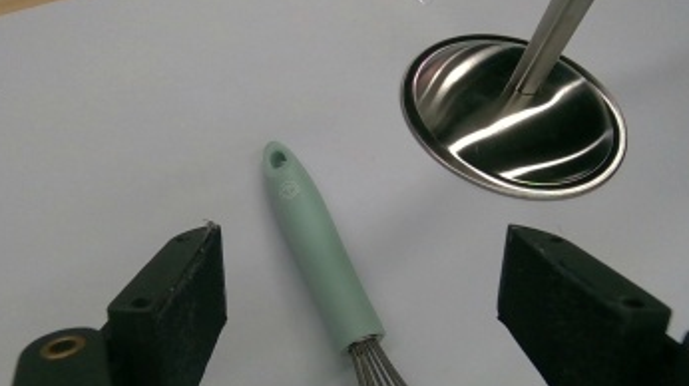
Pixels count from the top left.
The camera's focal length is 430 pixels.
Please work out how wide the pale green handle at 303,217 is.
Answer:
2 centimeters
